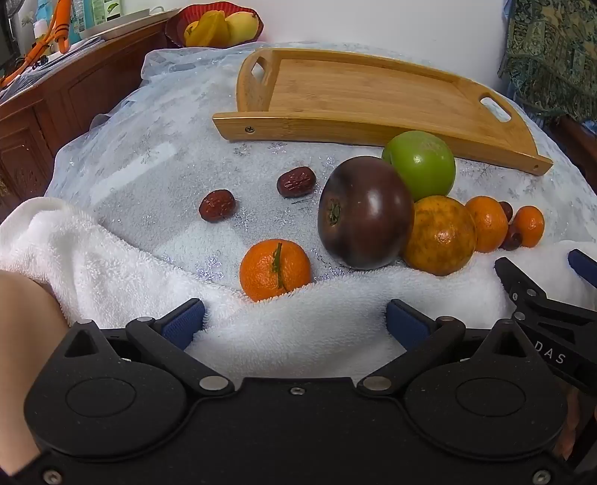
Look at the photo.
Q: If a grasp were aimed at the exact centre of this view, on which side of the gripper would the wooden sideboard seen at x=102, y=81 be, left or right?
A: left
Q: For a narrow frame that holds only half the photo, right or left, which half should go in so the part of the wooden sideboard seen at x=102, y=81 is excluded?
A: right
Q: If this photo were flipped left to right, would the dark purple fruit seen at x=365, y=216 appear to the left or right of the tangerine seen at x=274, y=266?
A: left
